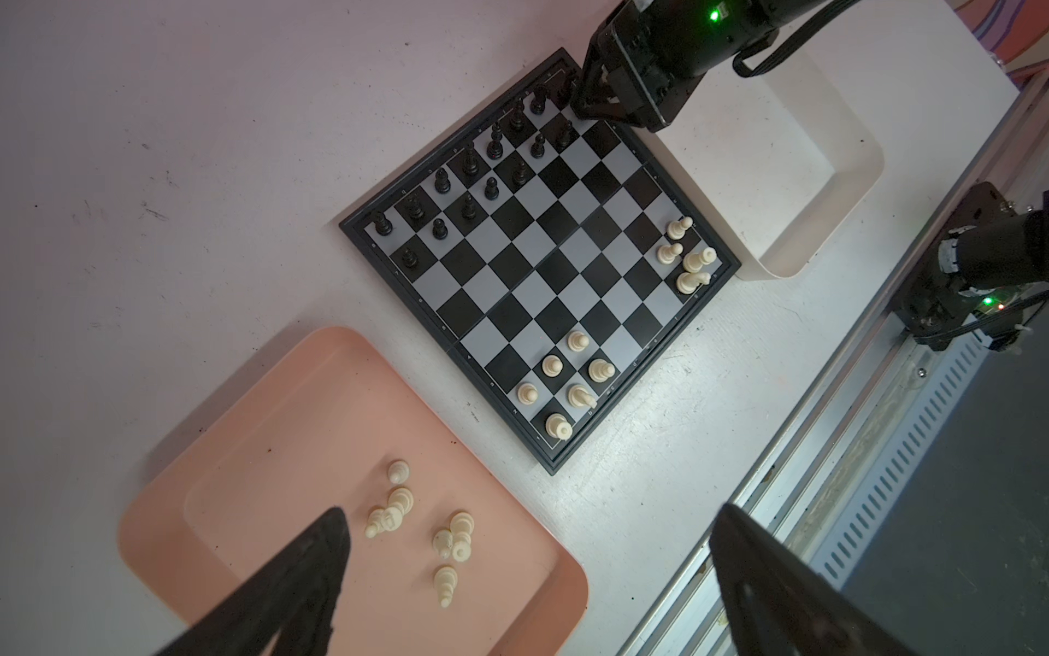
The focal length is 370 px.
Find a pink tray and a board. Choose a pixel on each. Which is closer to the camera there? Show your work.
Pink tray: at (296, 454), depth ≈ 27.9 cm
Board: at (548, 267), depth ≈ 30.8 cm
Compare the depths: 27.9 < 30.8
Closer: pink tray
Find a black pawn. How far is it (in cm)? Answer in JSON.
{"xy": [442, 183], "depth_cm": 29.9}
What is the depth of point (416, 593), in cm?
28.1
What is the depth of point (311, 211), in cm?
30.3
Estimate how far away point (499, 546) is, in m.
0.295
